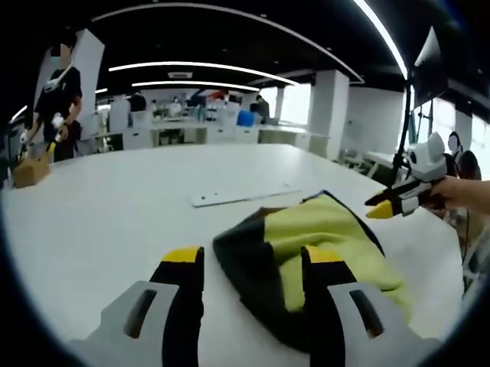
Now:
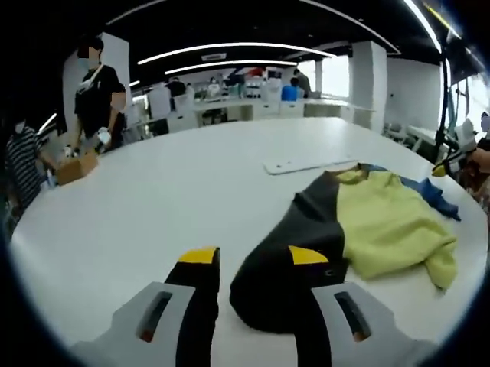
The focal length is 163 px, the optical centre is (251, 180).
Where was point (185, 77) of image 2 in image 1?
[149, 92]
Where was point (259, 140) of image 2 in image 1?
[196, 166]
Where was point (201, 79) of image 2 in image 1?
[165, 96]
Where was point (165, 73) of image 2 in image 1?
[132, 84]
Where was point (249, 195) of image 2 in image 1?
[164, 230]
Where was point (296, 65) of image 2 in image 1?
[259, 91]
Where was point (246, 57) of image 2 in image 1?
[211, 79]
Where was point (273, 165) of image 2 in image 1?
[198, 196]
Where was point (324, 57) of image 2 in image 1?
[287, 85]
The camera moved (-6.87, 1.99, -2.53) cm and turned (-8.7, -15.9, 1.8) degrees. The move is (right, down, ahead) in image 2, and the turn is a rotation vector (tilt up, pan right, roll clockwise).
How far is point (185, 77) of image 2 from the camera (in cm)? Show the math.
Match in image 1: (149, 92)
Lens distortion: too large to triangulate
Estimated depth ≈ 461.5 cm
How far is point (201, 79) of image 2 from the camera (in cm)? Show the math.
Match in image 1: (165, 96)
Lens distortion: too large to triangulate
Estimated depth ≈ 483.8 cm
